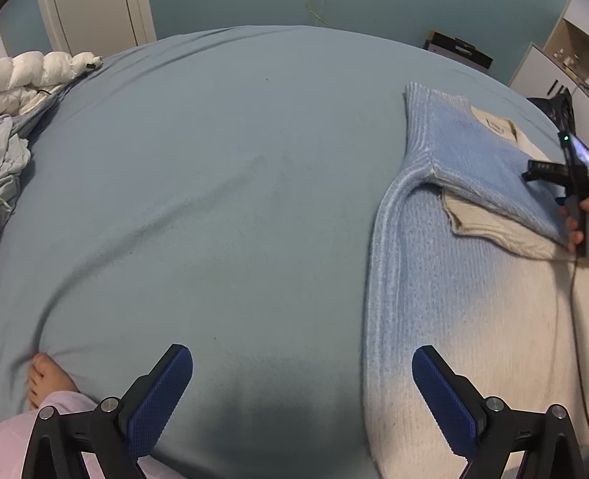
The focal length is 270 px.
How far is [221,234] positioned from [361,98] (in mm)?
350

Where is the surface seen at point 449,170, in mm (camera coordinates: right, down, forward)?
(207, -99, 307)

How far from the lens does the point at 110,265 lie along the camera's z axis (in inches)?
9.85

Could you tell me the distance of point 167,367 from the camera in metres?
0.08

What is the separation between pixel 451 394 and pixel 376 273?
18.6 cm

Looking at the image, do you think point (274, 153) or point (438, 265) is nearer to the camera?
point (438, 265)

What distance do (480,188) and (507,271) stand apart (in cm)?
12.0

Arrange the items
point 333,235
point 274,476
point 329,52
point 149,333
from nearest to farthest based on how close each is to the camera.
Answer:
point 274,476 < point 149,333 < point 333,235 < point 329,52

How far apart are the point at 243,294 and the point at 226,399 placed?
10.1cm

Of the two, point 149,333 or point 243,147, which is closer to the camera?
point 149,333

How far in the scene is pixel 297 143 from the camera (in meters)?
0.35

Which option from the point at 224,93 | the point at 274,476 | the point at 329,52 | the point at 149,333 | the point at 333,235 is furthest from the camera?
the point at 329,52

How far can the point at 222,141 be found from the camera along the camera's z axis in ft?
1.13

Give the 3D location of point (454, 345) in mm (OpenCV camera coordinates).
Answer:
(164, 105, 219)

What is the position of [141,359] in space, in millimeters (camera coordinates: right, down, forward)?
(-151, 112, 208)

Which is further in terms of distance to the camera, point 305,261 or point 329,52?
point 329,52

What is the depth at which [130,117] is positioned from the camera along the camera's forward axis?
377 mm

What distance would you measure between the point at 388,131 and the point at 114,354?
472 millimetres

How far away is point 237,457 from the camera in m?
0.17

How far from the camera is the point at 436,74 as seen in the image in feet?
1.79

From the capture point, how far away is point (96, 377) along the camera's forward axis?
0.19 metres

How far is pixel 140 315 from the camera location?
8.98 inches

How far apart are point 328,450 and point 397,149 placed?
0.39 meters
